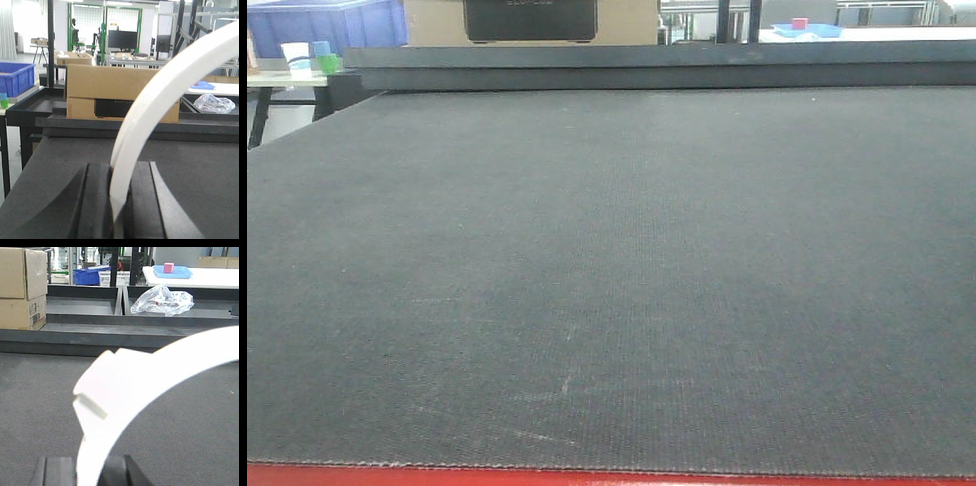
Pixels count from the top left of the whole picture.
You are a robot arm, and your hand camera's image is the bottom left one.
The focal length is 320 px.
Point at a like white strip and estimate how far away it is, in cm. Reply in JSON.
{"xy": [189, 354], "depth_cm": 9.7}
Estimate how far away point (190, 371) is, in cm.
9.4
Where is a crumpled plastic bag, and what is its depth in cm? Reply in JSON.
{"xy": [162, 299], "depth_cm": 162.6}
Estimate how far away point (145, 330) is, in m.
1.167
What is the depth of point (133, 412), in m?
0.092
